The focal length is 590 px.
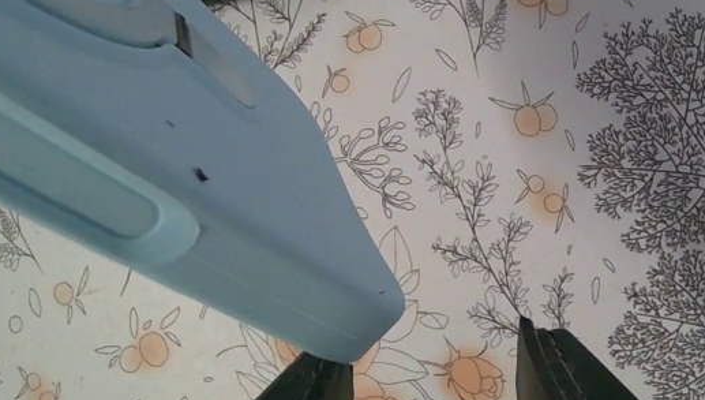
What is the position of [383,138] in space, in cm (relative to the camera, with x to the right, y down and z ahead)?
(1.2, -2.2, 21.3)

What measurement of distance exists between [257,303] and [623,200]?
0.16 m

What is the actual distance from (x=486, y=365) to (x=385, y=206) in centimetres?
6.6

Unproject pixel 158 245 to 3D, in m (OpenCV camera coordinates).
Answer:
(-0.021, 0.005, 0.070)

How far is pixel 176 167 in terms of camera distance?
6.8 centimetres

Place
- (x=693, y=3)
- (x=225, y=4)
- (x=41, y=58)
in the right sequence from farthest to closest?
(x=225, y=4)
(x=693, y=3)
(x=41, y=58)

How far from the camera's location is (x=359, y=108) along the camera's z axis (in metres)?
0.22

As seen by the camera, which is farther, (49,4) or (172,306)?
(172,306)

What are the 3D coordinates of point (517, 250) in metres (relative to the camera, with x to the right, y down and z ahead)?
(0.058, 0.018, 0.201)

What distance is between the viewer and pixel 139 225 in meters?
0.07

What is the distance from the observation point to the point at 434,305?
8.19 inches

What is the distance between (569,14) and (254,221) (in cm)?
16.8

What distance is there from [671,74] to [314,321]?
0.17 metres

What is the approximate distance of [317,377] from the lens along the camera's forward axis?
8.0 cm

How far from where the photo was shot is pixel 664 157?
0.619 feet

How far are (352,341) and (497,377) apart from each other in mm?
134

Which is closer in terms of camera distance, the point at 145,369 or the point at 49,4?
the point at 49,4

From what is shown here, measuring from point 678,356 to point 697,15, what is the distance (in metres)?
0.12

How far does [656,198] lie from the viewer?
0.19m

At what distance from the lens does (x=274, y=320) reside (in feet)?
0.26

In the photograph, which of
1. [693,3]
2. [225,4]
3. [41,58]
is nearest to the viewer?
[41,58]

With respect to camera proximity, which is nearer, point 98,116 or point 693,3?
point 98,116

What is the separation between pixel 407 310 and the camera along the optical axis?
0.21 meters
